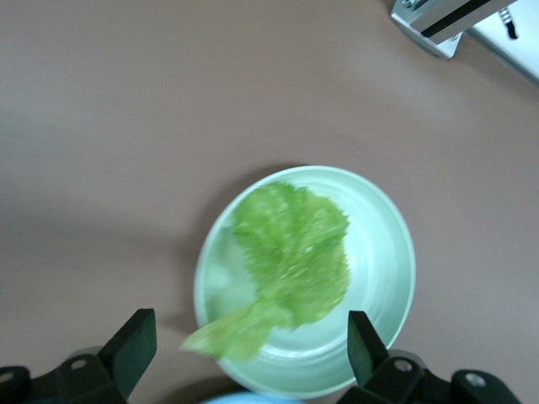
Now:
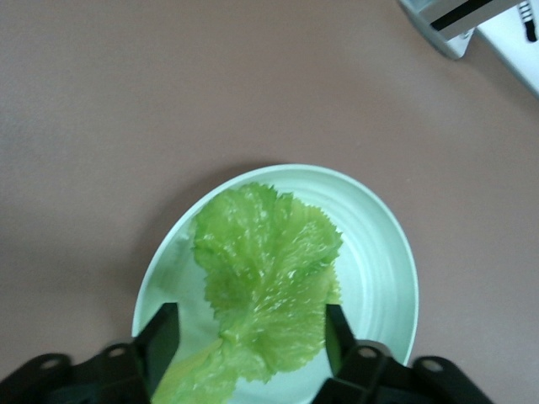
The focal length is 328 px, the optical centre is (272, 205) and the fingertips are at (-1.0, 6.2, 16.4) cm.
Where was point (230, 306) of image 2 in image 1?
[263, 274]
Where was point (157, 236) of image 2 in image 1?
[205, 225]
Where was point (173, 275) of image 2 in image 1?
[220, 252]
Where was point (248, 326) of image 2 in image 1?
[278, 289]
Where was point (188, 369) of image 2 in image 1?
[233, 319]
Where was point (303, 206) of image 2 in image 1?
[315, 197]
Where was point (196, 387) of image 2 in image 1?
[240, 333]
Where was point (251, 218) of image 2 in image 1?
[275, 209]
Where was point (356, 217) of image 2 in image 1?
[361, 203]
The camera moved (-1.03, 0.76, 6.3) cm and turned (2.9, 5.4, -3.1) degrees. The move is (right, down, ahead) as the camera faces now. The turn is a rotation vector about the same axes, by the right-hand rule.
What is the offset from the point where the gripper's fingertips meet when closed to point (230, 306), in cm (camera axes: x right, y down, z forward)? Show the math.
In image 1: (263, 274)
Lens distortion: small
Corrected for the turn = (263, 274) rotated by (-2.9, -5.4, 3.1) degrees = (227, 291)
Disparity in y = 291 - 306 = -15 px
Pixels from centre = 291 - 205 = 86 px
Depth = (focal length · move down - pixels from centre · move ahead) / disparity = (328 · 0.76 - 86 · 6.3) / (-15) = (249.28 - 541.8) / (-15) = -292.52 / (-15) = 19.5 cm
Right of the camera = (x - centre x) · depth / focal length = (230 - 272) · 19.5 / 328 = -2.5 cm
Down from the camera = (y - centre y) · depth / focal length = (306 - 205) · 19.5 / 328 = 6.0 cm
Offset = (right, down, depth) - fingertips = (-2.5, 6.0, 19.5) - (-1.0, 6.2, 16.4) = (-1.5, -0.2, 3.1) cm
Would the fingertips close on that exact spot? no
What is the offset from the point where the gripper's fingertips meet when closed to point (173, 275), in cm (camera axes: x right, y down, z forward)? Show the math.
In image 1: (220, 252)
Lens distortion: small
Corrected for the turn = (220, 252) rotated by (-2.9, -5.4, 3.1) degrees = (184, 266)
Disparity in x = 184 - 173 = 11 px
Pixels from centre = 184 - 272 = -88 px
Depth = (focal length · move right - pixels from centre · move ahead) / disparity = (328 · (-1.03) - (-88) · 6.3) / 11 = (-337.84 - (-554.4)) / 11 = 216.56 / 11 = 19.7 cm
Right of the camera = (x - centre x) · depth / focal length = (173 - 272) · 19.7 / 328 = -5.9 cm
Down from the camera = (y - centre y) · depth / focal length = (275 - 205) · 19.7 / 328 = 4.2 cm
Offset = (right, down, depth) - fingertips = (-5.9, 4.2, 19.7) - (-1.0, 6.2, 16.4) = (-4.9, -2.0, 3.3) cm
Would the fingertips close on that exact spot? no
